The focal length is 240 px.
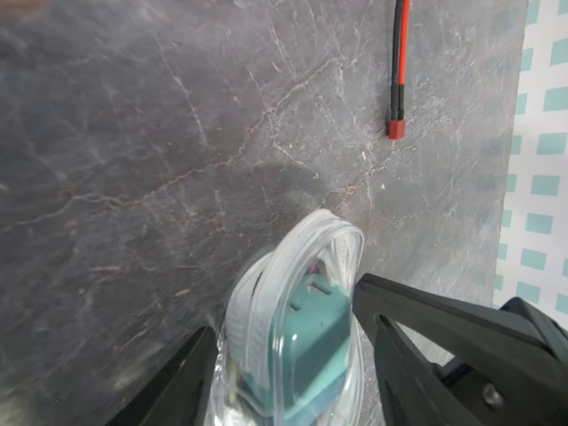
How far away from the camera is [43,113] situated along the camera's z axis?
0.063m

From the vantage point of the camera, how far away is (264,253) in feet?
0.364

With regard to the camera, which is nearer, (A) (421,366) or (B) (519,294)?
(A) (421,366)

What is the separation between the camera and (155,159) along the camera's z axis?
80 millimetres

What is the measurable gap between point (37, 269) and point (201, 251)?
0.143 feet

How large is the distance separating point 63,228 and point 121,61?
48mm

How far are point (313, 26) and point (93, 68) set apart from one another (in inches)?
3.50

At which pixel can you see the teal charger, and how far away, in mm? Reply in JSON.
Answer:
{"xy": [309, 350], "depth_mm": 98}

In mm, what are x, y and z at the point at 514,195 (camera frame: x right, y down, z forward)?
(396, -28, 393)

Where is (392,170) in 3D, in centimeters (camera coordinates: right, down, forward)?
(7.7, -2.8, 16.4)

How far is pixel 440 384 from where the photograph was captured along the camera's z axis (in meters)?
0.066

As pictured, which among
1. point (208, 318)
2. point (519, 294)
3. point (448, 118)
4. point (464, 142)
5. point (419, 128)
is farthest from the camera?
point (519, 294)

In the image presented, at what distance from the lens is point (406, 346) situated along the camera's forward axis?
0.080m

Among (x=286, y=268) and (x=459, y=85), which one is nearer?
(x=286, y=268)

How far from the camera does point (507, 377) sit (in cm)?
8.8

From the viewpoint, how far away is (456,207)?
247mm

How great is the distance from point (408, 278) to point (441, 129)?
12.5 cm

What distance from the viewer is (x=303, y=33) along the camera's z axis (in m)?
0.105
